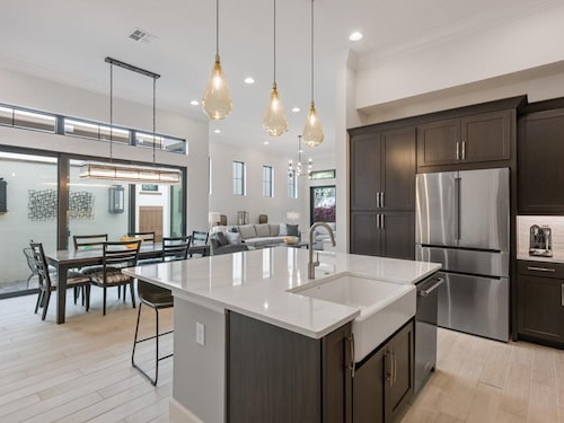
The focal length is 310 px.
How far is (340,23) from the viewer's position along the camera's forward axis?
3.43 metres

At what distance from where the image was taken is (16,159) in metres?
4.56

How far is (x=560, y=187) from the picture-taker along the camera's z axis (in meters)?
3.11

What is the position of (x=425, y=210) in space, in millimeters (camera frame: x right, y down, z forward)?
(1672, -13, 3607)

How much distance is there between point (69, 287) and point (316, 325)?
378 cm

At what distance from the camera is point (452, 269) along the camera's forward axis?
3.42 metres

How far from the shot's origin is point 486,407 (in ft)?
6.98

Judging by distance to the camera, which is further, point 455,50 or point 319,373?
point 455,50

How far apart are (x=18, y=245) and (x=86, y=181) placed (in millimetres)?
1375

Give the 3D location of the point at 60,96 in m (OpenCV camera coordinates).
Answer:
(-3.51, -1.82, 4.80)

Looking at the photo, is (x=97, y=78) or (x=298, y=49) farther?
(x=97, y=78)

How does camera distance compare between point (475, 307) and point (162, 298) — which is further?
point (475, 307)

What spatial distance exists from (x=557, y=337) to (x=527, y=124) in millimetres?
2138

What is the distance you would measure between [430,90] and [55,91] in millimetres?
5470

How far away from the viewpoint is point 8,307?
13.3 feet

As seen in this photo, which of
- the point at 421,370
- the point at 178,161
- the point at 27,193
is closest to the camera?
the point at 421,370

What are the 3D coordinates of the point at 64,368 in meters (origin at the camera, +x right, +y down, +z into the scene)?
(-1.85, 1.34, 2.58)

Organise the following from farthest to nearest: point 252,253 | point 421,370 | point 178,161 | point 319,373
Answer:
point 178,161 → point 252,253 → point 421,370 → point 319,373

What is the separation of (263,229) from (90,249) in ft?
18.3

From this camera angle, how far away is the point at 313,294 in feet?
6.31

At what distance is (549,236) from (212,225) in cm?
735

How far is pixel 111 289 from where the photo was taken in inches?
203

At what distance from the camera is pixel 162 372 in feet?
8.36
